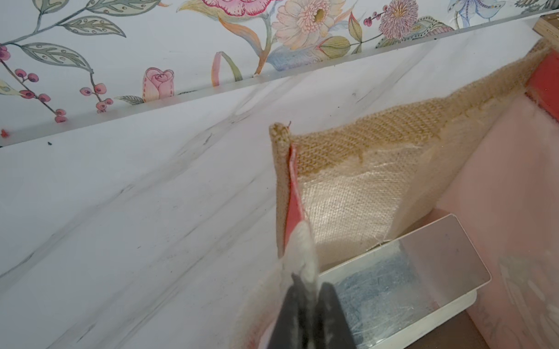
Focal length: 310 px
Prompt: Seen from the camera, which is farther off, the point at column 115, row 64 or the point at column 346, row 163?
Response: point at column 115, row 64

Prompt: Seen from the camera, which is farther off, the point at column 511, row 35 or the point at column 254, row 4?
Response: point at column 511, row 35

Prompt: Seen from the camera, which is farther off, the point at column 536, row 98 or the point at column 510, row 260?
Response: point at column 510, row 260

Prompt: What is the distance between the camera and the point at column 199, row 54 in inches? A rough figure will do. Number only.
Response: 18

